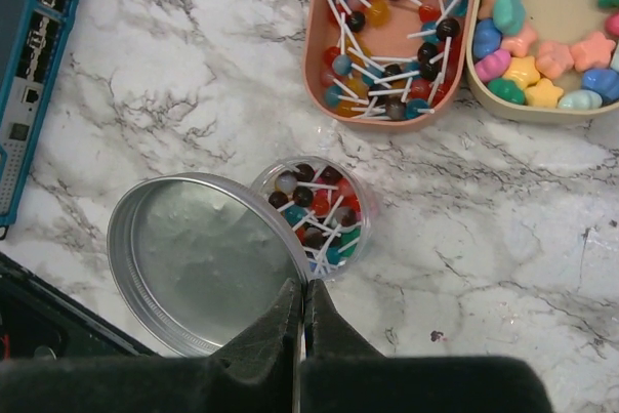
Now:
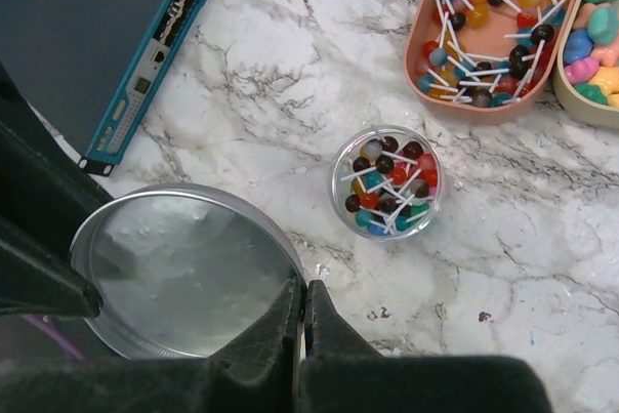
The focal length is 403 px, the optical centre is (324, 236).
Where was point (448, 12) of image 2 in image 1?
[344, 13]
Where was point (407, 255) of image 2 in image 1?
[347, 284]
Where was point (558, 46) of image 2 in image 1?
[465, 40]
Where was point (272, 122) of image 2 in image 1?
[176, 156]
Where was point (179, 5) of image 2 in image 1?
[41, 34]
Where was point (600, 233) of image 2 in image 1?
[537, 233]
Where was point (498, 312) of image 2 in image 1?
[449, 328]
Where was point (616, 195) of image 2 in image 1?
[548, 191]
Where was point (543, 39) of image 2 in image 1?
[449, 36]
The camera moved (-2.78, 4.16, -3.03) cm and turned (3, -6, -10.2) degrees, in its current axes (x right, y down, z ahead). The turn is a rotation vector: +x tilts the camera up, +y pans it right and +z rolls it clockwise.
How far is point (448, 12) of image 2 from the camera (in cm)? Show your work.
Same point in image 1: (344, 13)
Lens distortion: small
With the camera's turn undone = (344, 13) rotated by (-3, 6, 10.2) degrees = (422, 47)
Parallax in y = 47 − 12 = 35 px
Pixels from centre = 47 − 236 = -189 px
Depth = (focal length × move down − pixels from centre × move ahead) / parallax = (403 × 4.16 − (-189) × (-3.03)) / 35 = (1676.48 − 572.67) / 35 = 1103.81 / 35 = 31.5 cm
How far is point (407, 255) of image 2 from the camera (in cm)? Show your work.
Same point in image 1: (347, 284)
Lens distortion: small
With the camera's turn undone = (347, 284) rotated by (-3, 6, 10.2) degrees = (379, 313)
Parallax in y = 313 − 255 = 58 px
Pixels from centre = 313 − 236 = 77 px
Depth = (focal length × move down − pixels from centre × move ahead) / parallax = (403 × 4.16 − 77 × (-3.03)) / 58 = (1676.48 − (-233.31)) / 58 = 1909.79 / 58 = 32.9 cm
